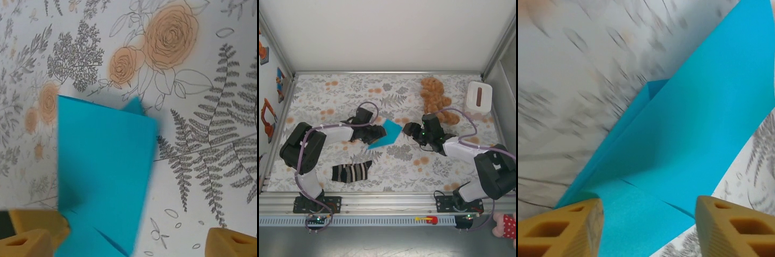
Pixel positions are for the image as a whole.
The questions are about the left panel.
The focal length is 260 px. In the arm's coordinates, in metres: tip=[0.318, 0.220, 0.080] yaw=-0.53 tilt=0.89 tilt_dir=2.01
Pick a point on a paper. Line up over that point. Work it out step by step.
Paper: at (104, 169)
Where the gripper would land: (215, 210)
Gap right in the picture ≈ -0.085 m
Gap up in the picture ≈ 0.018 m
Picture right, in the arm's axes = (cos(yaw), sin(yaw)) = (cos(-0.53), sin(-0.53)) = (0.863, -0.506)
Picture up, in the arm's axes = (-sin(yaw), cos(yaw)) = (0.506, 0.863)
Move = gap right · picture right + gap up · picture up = -0.085 · (0.863, -0.506) + 0.018 · (0.506, 0.863) = (-0.064, 0.059) m
New position = tip + move = (0.318, 0.220) + (-0.064, 0.059) = (0.254, 0.279) m
Length of the move = √((-0.064)² + 0.059²) = 0.087 m
Already lined up (within 0.02 m)? 0.087 ≥ 0.02, so no
